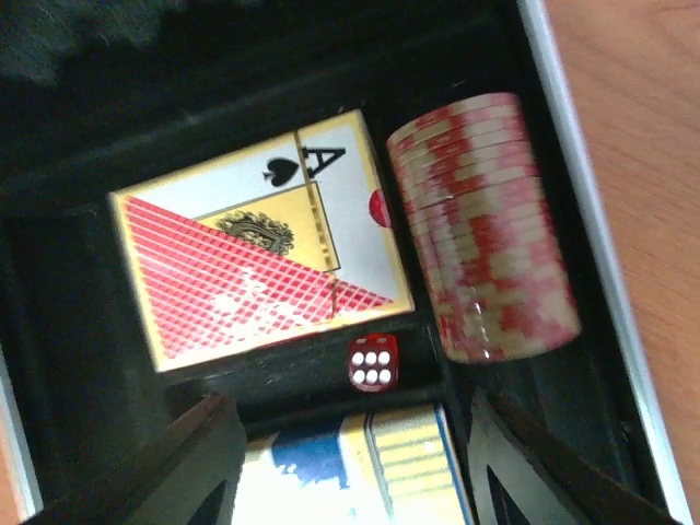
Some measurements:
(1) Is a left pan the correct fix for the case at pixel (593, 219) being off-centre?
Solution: no
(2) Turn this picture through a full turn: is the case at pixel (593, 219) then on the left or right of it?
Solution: right
